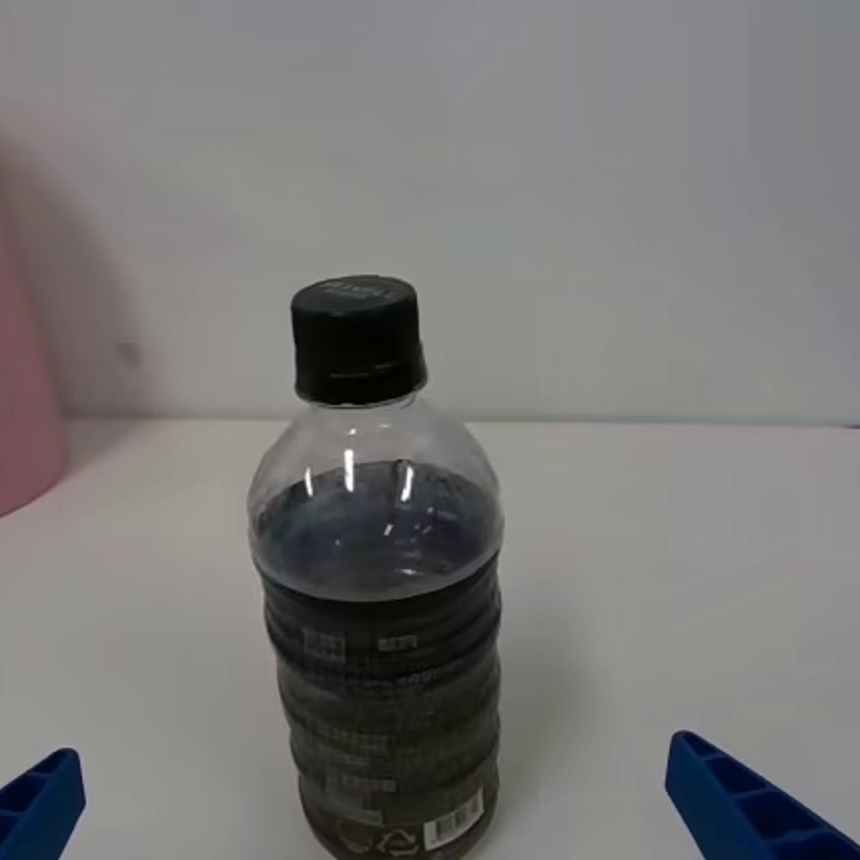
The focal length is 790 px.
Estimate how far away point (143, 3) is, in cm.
43.3
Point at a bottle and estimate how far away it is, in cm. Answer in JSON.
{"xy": [377, 542], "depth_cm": 19.3}
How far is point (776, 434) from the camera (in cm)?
49.1
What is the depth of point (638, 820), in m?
0.269
